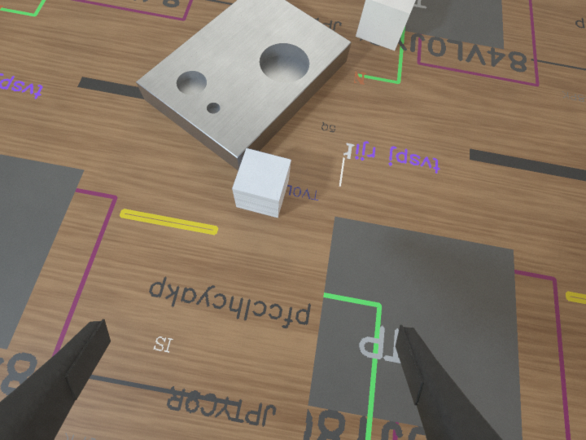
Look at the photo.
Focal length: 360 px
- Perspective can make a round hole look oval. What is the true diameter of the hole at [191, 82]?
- 2.2 centimetres.
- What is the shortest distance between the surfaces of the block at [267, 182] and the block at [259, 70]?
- 0.4 centimetres.
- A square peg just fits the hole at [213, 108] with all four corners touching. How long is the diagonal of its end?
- 1.0 centimetres.
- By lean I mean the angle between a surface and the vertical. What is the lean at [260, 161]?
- 90°.
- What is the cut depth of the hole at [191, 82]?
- 0.7 centimetres.
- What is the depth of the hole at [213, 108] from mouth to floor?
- 0.6 centimetres.
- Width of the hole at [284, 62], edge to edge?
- 3.8 centimetres.
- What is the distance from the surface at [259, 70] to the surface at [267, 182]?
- 9.9 centimetres.
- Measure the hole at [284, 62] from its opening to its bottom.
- 1.2 centimetres.
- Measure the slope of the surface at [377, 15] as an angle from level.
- 90°.
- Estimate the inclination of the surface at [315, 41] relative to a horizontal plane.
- 0°.
